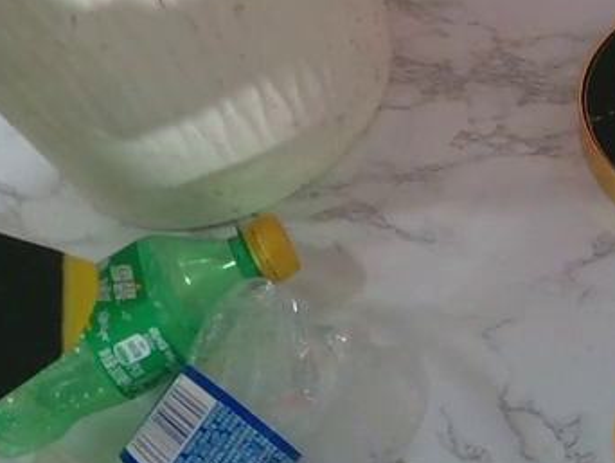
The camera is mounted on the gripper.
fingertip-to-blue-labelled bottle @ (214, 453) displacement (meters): 0.02 left, then 0.13 down, then 0.11 forward
